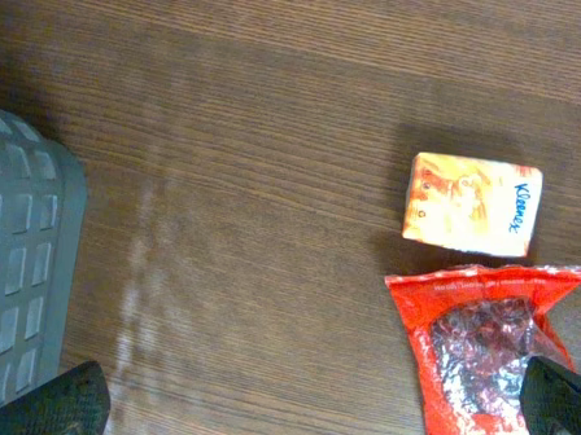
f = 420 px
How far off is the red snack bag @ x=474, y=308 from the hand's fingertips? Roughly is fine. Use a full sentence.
The gap between the jaw tips and the red snack bag @ x=474, y=308 is about 18 centimeters.
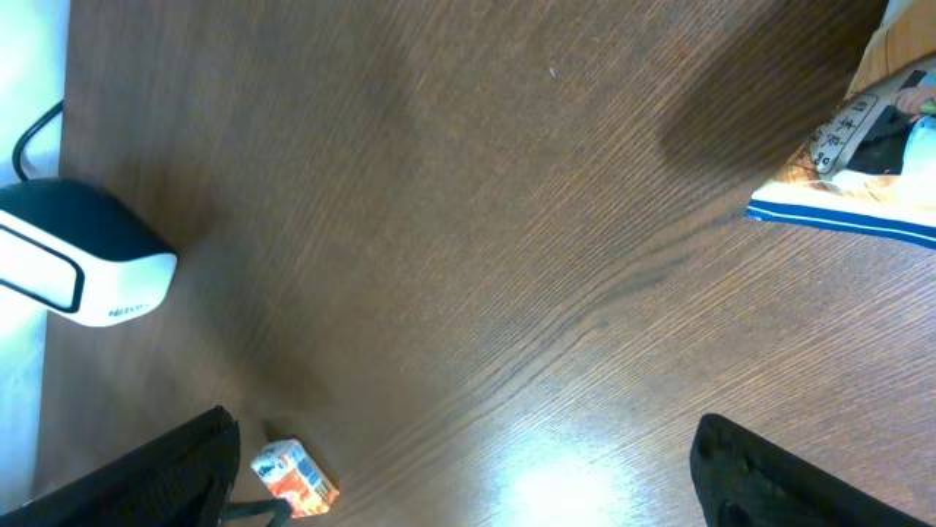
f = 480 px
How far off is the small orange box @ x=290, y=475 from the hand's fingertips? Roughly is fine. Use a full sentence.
The gap between the jaw tips and the small orange box @ x=290, y=475 is about 41 centimeters.
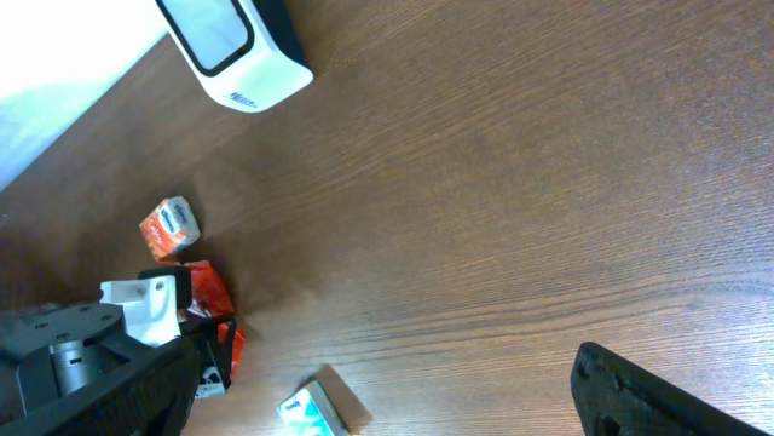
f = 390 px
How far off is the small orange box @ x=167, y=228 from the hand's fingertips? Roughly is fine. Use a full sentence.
The gap between the jaw tips and the small orange box @ x=167, y=228 is about 45 centimeters.
